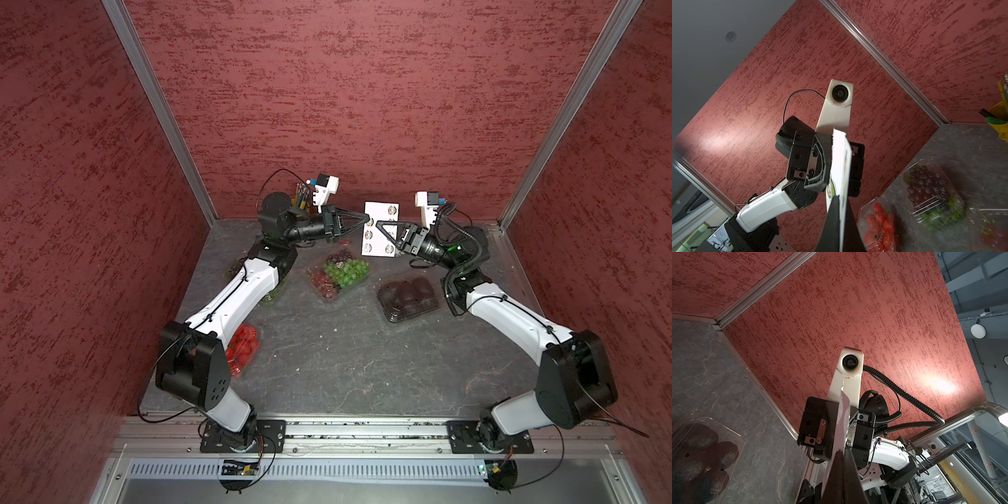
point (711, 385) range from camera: 46.8 cm
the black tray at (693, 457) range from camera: 29.1 cm
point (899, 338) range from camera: 66.6 cm
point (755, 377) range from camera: 68.8 cm
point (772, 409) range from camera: 66.0 cm
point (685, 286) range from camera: 42.8 cm
